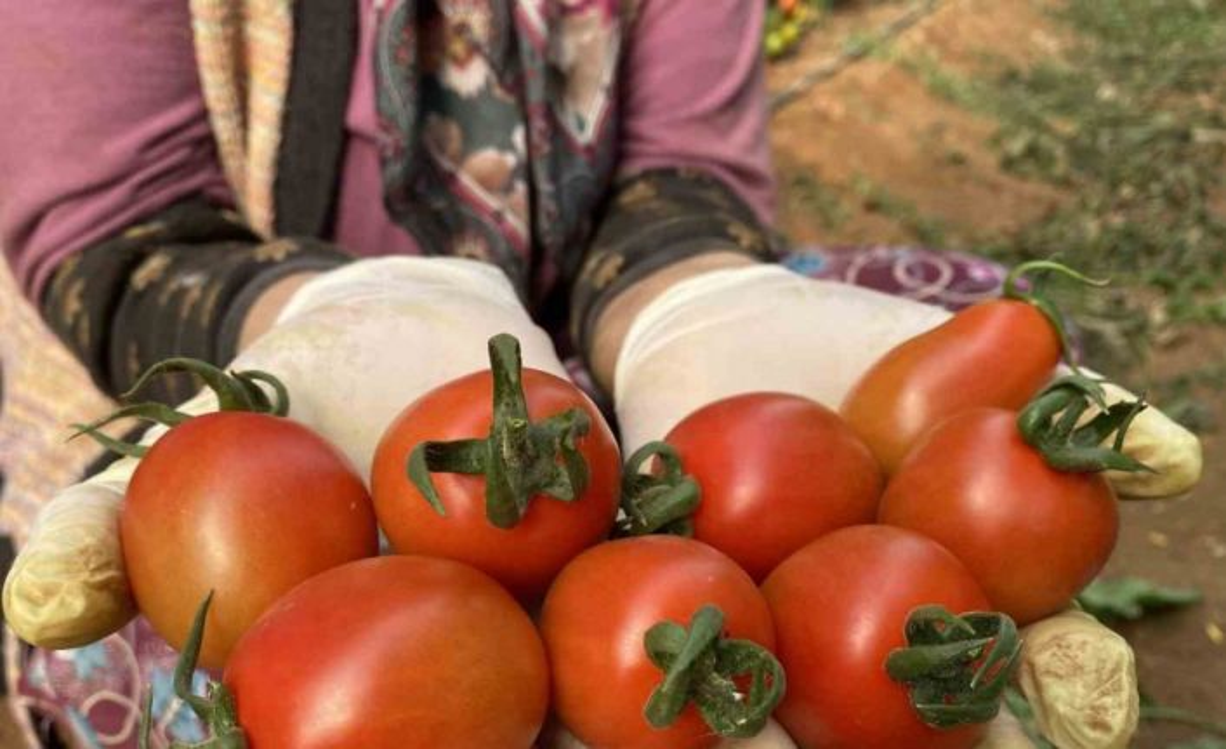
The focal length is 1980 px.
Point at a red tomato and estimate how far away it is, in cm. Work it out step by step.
Location: (237, 522)
Opposite edges: (131, 583), (344, 461)
Apparent span = √((344 − 131)² + (583 − 461)²) = 245 px
Physical span ≈ 4.9 cm
Distance = focal length × physical span / apparent span = 1980 × 4.9 / 245 = 39.6 cm
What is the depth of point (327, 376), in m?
0.487
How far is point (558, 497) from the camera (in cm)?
38.6
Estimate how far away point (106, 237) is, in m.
0.633
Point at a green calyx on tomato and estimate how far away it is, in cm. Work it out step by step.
Location: (171, 417)
Opposite edges: (73, 426), (280, 381)
Apparent span = √((280 − 73)² + (426 − 381)²) = 212 px
Physical span ≈ 4.6 cm
Distance = focal length × physical span / apparent span = 1980 × 4.6 / 212 = 43.0 cm
